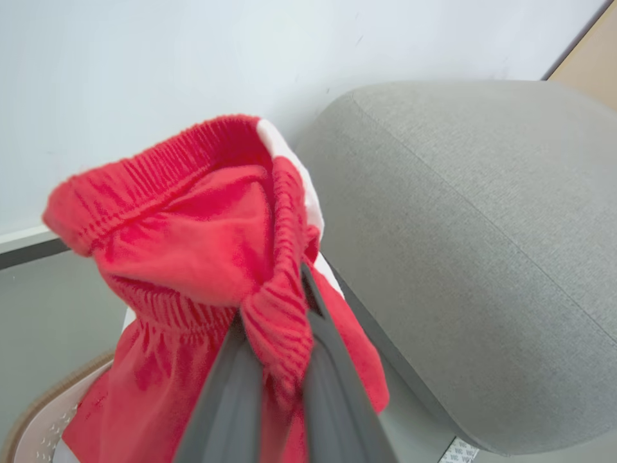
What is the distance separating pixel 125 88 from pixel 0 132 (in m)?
0.154

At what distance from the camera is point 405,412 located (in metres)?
0.536

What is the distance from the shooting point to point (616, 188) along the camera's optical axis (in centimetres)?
47.5

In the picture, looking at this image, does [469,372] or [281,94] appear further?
[281,94]

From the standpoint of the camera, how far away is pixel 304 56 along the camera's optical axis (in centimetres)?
54.2

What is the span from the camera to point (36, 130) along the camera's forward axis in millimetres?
347

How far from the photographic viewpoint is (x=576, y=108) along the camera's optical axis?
0.666 metres

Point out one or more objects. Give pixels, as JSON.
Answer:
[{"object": "red clothing", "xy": [183, 251]}]

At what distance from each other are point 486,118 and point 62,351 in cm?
71.3

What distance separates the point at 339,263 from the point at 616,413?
0.366 metres

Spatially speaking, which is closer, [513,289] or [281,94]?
[513,289]

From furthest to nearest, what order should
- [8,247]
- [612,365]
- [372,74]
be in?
1. [372,74]
2. [8,247]
3. [612,365]

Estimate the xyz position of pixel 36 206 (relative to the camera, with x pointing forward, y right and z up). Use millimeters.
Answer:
(412, -398, 38)

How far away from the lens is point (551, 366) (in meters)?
0.351

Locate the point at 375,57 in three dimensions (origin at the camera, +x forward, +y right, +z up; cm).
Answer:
(66.2, 13.3, 35.2)

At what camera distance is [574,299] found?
348mm

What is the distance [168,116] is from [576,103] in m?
0.804

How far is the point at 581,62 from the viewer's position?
1208 mm
